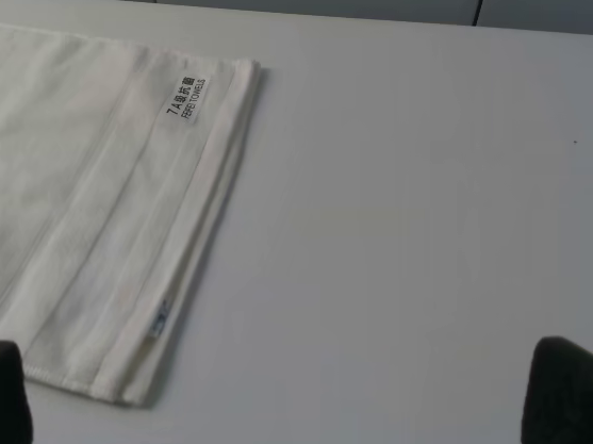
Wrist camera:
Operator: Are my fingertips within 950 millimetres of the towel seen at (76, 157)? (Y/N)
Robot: Y
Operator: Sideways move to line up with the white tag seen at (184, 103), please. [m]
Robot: left by 0.048 metres
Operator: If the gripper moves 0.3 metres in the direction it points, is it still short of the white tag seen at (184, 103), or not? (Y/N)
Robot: Y
